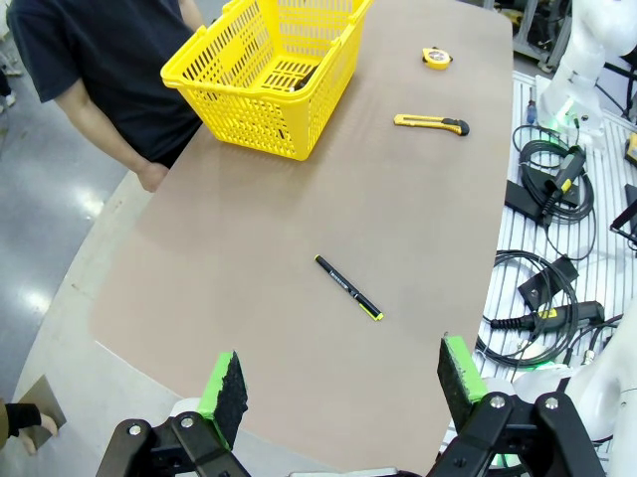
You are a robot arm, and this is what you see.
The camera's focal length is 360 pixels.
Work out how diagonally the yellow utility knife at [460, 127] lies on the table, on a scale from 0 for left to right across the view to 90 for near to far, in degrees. 12 deg
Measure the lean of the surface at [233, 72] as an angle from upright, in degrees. 7 deg
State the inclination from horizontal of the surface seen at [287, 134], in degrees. 82 deg
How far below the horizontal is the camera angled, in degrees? 64 deg
